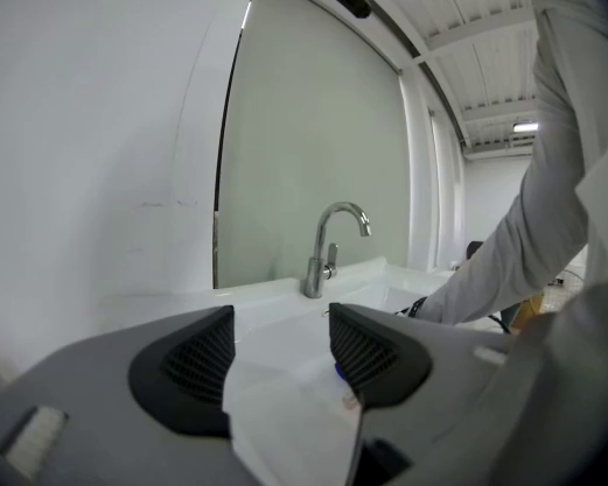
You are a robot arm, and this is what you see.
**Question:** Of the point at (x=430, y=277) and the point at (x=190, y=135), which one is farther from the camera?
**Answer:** the point at (x=430, y=277)

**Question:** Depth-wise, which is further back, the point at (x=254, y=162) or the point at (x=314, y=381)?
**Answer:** the point at (x=254, y=162)

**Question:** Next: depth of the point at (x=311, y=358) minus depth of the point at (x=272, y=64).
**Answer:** roughly -0.089 m

